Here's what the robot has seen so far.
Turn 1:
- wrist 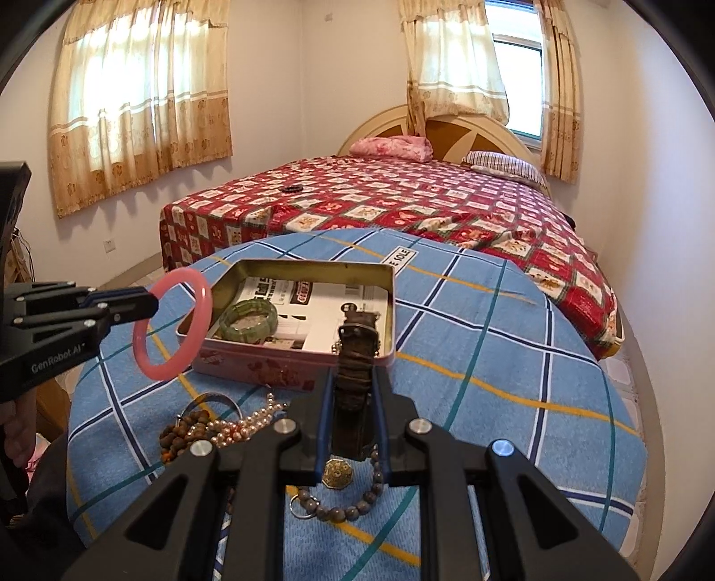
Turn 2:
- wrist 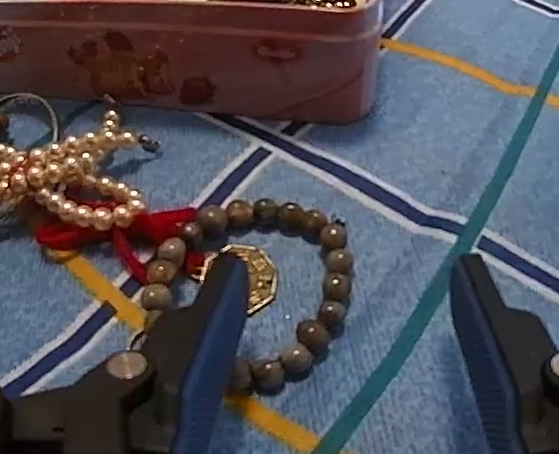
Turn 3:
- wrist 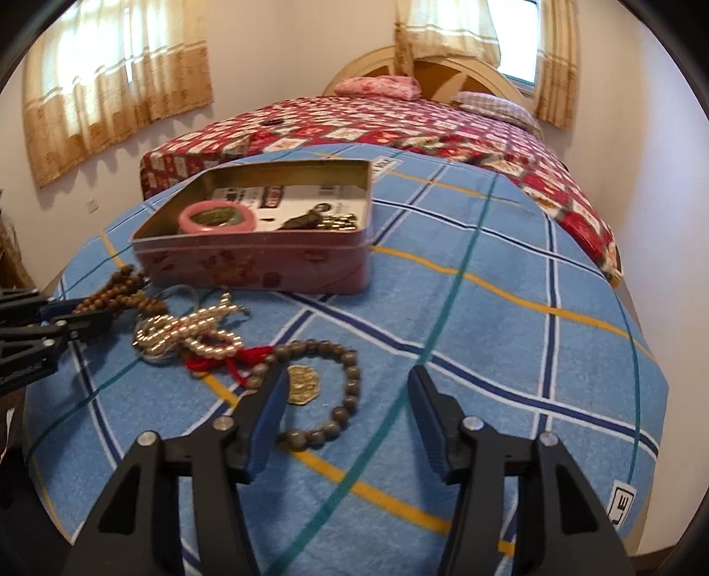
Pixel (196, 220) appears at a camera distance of 23.3 cm.
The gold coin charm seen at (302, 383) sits 13.8 cm from the camera.
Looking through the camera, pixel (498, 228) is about 23.1 cm away.
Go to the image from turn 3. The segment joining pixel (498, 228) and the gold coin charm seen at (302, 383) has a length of 22.8 cm.
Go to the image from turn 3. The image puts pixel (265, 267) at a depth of 17.3 cm.
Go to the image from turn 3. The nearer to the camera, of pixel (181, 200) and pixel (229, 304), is pixel (229, 304).
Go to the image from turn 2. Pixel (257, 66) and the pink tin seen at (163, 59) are 3.6 cm apart.
